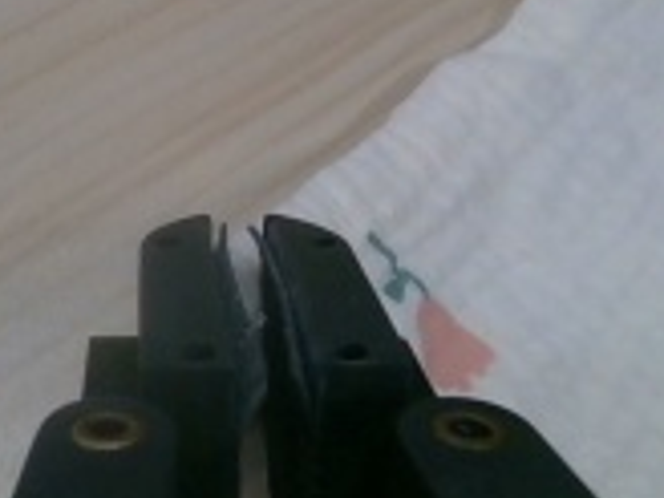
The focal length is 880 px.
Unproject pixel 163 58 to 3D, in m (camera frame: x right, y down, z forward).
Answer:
(-0.032, -0.036, 0.162)

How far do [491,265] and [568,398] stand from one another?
27mm

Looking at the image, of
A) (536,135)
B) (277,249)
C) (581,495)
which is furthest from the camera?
(536,135)

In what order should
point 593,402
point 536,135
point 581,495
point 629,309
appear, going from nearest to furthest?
1. point 581,495
2. point 593,402
3. point 629,309
4. point 536,135

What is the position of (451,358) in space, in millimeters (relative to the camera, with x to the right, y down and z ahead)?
(17, 16, 136)

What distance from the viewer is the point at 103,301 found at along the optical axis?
0.432ft

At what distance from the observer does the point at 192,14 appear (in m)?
0.17

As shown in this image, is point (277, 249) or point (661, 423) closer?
point (277, 249)

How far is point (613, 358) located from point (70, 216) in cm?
8.9

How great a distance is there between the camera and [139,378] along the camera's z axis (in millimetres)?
77

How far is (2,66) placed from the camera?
0.483 feet

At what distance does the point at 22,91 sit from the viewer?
14.6 centimetres

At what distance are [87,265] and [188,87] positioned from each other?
1.72 inches

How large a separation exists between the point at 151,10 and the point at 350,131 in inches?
1.78

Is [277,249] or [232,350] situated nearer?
[232,350]

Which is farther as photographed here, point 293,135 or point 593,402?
point 293,135

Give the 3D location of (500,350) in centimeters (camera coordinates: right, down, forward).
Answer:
(2.4, 1.5, 14.1)

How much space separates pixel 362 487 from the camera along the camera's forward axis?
3.17 inches

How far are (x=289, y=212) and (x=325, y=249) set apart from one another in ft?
0.16

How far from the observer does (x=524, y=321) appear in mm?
149

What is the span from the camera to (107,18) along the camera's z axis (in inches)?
6.38

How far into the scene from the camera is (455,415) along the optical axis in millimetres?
76
